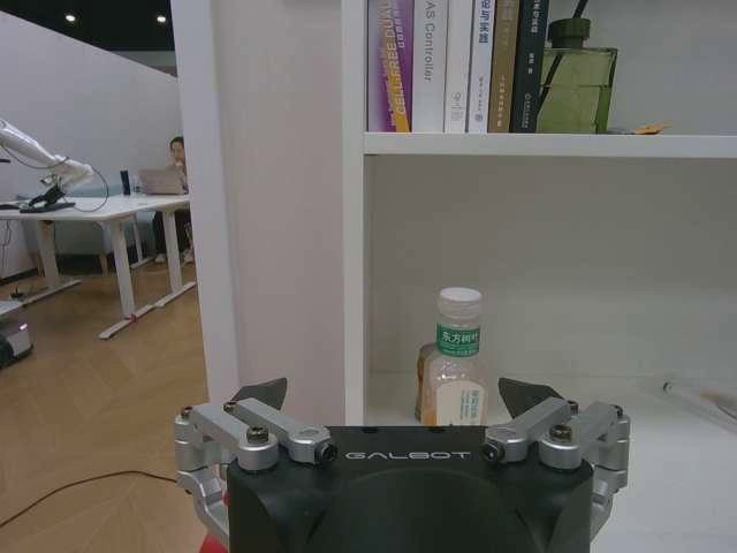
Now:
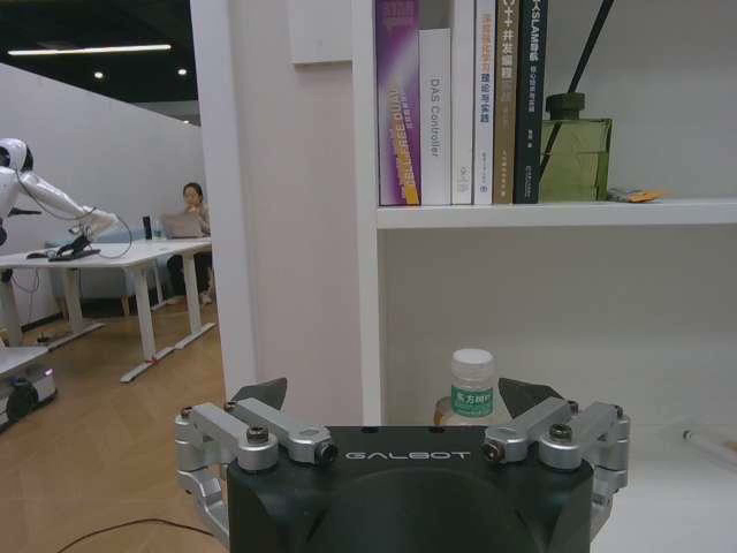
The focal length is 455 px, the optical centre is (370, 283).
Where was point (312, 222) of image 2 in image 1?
[295, 161]
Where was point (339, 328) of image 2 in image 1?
[321, 274]
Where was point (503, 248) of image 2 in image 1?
[494, 193]
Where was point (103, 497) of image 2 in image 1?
[81, 449]
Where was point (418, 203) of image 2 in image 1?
[408, 130]
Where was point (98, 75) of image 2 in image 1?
[70, 18]
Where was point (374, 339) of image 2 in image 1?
[358, 273]
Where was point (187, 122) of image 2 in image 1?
[167, 74]
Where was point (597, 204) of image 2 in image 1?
[599, 135]
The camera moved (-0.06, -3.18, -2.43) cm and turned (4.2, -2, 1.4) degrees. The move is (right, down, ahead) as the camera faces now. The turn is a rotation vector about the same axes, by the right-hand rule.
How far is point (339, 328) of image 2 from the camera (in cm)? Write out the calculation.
Same point in image 1: (321, 274)
Lens distortion: small
Without the rotation = (321, 274) rotated by (-4.2, 2, -1.4) degrees = (337, 308)
Shift in y = 308 - 328 = -20 px
Pixels from centre = 308 - 283 = 25 px
Depth = (focal length * move down - pixels from centre * move ahead) / shift = (455 * (-3.18) - 25 * (-2.43)) / (-20) = (-1446.9 - (-60.75)) / (-20) = -1386.15 / (-20) = 69.3 cm
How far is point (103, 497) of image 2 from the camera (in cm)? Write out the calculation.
Same point in image 1: (81, 449)
Lens distortion: small
Without the rotation = (81, 449) rotated by (-4.2, 2, -1.4) degrees = (99, 491)
Shift in y = 491 - 497 = -6 px, too small to triangulate
Depth by eye ~ 170.9 cm
